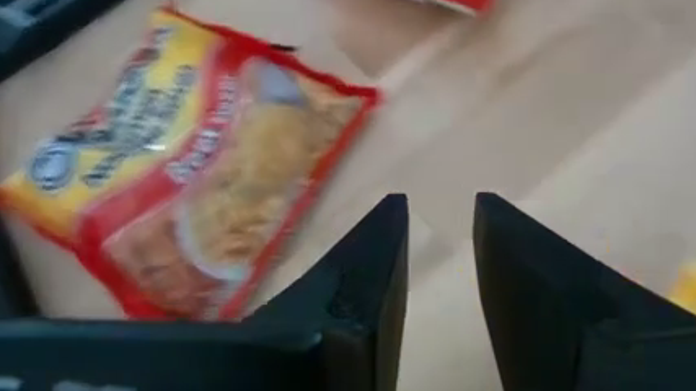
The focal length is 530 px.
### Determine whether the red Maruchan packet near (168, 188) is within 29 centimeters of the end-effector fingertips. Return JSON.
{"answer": true}

